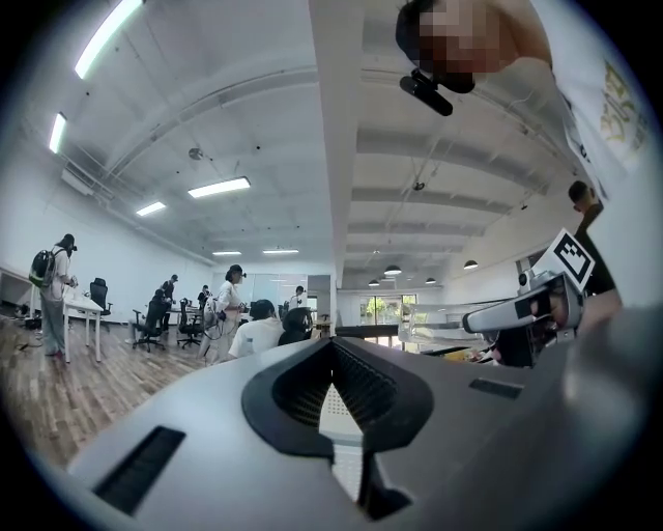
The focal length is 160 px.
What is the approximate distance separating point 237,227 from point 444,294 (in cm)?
781.0

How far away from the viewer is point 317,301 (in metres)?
5.27

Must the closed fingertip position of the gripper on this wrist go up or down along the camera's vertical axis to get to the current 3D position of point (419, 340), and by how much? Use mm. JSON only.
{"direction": "down", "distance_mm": 49}

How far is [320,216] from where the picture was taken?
423.0 centimetres

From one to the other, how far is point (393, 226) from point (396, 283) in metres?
2.21

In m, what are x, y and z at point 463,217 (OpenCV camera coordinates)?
(4.018, -1.374, 3.753)

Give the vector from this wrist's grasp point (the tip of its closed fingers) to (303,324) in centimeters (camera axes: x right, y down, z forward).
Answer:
(-19.8, 39.1, 98.4)

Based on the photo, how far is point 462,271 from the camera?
489.6 centimetres

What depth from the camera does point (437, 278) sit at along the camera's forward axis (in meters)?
5.54

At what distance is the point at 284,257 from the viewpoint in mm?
5580

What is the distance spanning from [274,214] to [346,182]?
11.098 feet

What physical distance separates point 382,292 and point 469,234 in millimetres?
3735

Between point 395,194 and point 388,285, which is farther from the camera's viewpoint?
point 388,285

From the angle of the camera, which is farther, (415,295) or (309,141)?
(415,295)

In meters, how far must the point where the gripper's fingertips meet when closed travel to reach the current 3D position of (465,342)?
0.17

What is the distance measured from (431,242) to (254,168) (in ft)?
18.72

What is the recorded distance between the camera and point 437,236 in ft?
15.28

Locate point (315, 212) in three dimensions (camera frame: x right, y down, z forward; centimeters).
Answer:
(-36.4, -136.7, 407.0)

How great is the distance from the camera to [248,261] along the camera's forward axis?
542.6 centimetres

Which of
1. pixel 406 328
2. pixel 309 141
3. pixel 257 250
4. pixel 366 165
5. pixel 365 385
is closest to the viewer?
pixel 365 385

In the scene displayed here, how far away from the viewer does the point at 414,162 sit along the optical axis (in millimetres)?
2391

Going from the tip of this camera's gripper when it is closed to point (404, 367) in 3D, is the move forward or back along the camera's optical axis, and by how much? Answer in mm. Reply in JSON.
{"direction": "back", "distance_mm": 54}

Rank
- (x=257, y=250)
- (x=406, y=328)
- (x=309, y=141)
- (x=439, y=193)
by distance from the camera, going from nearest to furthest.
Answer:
(x=406, y=328) < (x=309, y=141) < (x=439, y=193) < (x=257, y=250)

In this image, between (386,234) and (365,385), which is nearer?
(365,385)

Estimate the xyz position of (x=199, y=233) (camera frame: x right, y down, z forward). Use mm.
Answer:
(-4556, -1032, 4560)

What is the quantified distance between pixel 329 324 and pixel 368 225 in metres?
3.39

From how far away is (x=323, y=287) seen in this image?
5.42 meters
